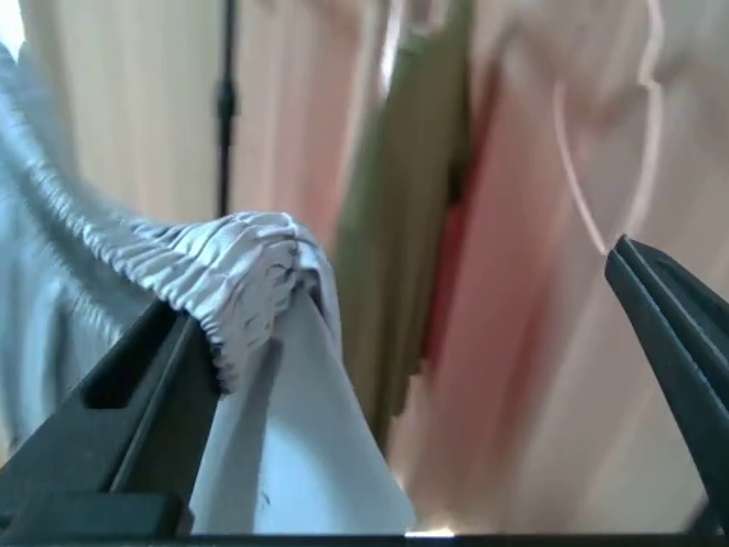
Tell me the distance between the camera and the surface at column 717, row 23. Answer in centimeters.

37.8 cm

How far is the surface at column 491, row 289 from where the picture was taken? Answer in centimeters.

60.1 cm

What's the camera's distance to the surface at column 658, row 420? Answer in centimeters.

53.7 cm

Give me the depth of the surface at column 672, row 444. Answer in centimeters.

54.0 cm

